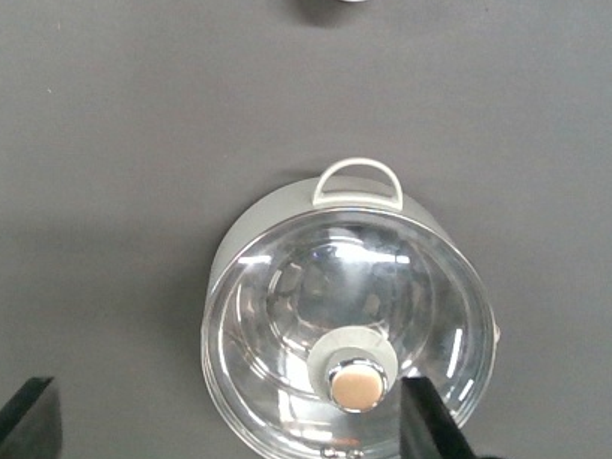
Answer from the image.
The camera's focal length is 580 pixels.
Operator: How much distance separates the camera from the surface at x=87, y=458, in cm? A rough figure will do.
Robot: About 65 centimetres.
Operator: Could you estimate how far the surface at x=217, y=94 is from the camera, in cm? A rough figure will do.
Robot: About 55 centimetres.
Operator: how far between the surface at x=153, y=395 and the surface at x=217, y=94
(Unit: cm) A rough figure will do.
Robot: About 33 centimetres.
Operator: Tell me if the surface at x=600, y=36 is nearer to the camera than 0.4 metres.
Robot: No.
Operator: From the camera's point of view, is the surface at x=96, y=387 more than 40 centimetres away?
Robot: Yes.
